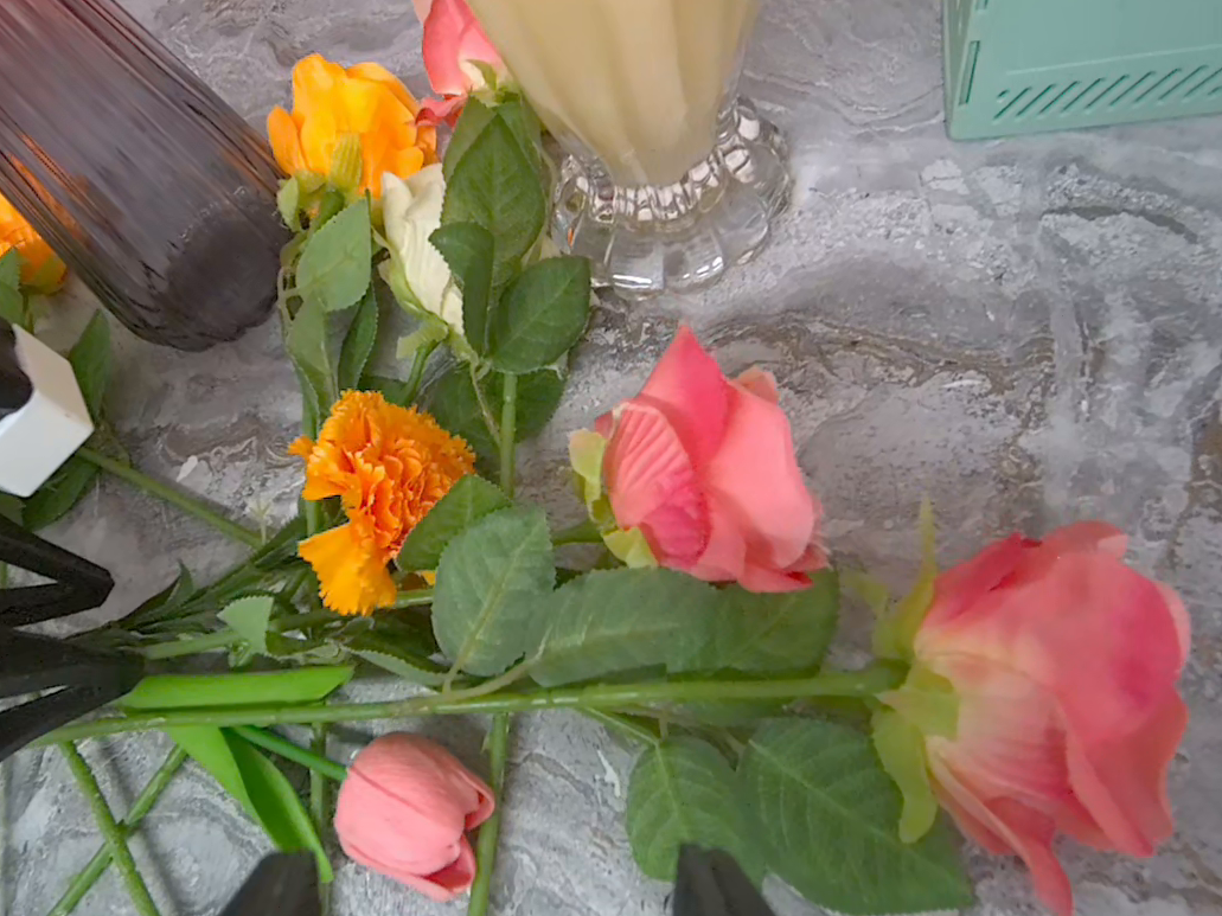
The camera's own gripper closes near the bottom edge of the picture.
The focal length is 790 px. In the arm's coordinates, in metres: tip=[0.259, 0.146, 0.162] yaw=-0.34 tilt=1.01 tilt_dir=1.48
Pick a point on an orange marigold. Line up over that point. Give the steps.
Orange marigold: at (382, 487)
Where the gripper would land: (706, 895)
Gap right in the picture ≈ -0.077 m
Gap up in the picture ≈ 0.102 m
Picture right, in the arm's axes = (cos(yaw), sin(yaw)) = (cos(-0.34), sin(-0.34)) = (0.943, -0.333)
Picture up, in the arm's axes = (-sin(yaw), cos(yaw)) = (0.333, 0.943)
Move = gap right × picture right + gap up × picture up = -0.077 × (0.943, -0.333) + 0.102 × (0.333, 0.943) = (-0.039, 0.122) m
New position = tip + move = (0.259, 0.146) + (-0.039, 0.122) = (0.220, 0.268) m
Distance to move = √((-0.039)² + 0.122²) = 0.128 m
Lined up before the move (within 0.02 m)? 0.128 ≥ 0.02, so no
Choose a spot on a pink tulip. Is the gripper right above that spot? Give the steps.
Pink tulip: at (413, 815)
Where the gripper would land: (706, 895)
Gap right in the picture ≈ -0.077 m
Gap up in the picture ≈ 0.019 m
Picture right, in the arm's axes = (cos(yaw), sin(yaw)) = (cos(-0.34), sin(-0.34)) = (0.943, -0.333)
Picture up, in the arm's axes = (-sin(yaw), cos(yaw)) = (0.333, 0.943)
Move = gap right × picture right + gap up × picture up = -0.077 × (0.943, -0.333) + 0.019 × (0.333, 0.943) = (-0.066, 0.044) m
New position = tip + move = (0.259, 0.146) + (-0.066, 0.044) = (0.193, 0.190) m
Distance to move = √((-0.066)² + 0.044²) = 0.079 m
Lined up (within 0.02 m)? 0.079 ≥ 0.02, so no
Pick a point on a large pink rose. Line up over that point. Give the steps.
Large pink rose: at (1048, 697)
Where the gripper would land: (706, 895)
Gap right in the picture ≈ 0.080 m
Gap up in the picture ≈ 0.032 m
Picture right, in the arm's axes = (cos(yaw), sin(yaw)) = (cos(-0.34), sin(-0.34)) = (0.943, -0.333)
Picture up, in the arm's axes = (-sin(yaw), cos(yaw)) = (0.333, 0.943)
Move = gap right × picture right + gap up × picture up = 0.080 × (0.943, -0.333) + 0.032 × (0.333, 0.943) = (0.086, 0.004) m
New position = tip + move = (0.259, 0.146) + (0.086, 0.004) = (0.345, 0.150) m
Distance to move = √(0.086² + 0.004²) = 0.086 m
Lined up before the move (within 0.02 m)? 0.086 ≥ 0.02, so no
